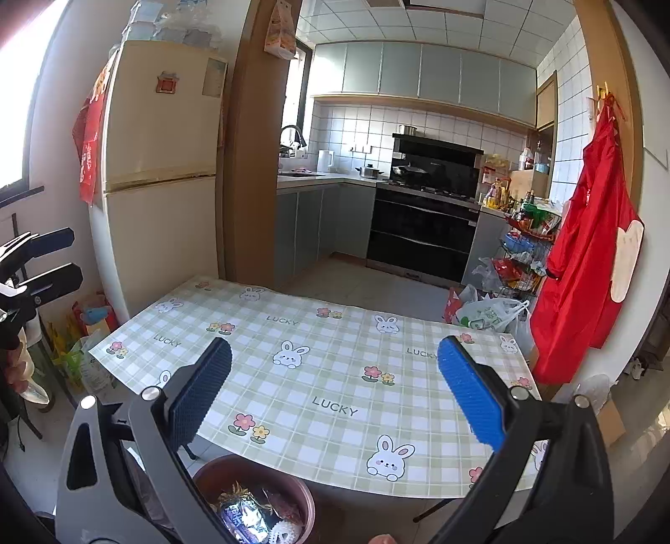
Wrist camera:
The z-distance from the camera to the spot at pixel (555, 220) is 111 cm.
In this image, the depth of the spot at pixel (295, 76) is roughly 222 cm.
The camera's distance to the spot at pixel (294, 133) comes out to 208 cm.
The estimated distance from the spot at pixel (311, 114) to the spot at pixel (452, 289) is 231 cm.
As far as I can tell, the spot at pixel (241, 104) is 83 cm from the camera.
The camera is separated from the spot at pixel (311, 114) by 250 cm.
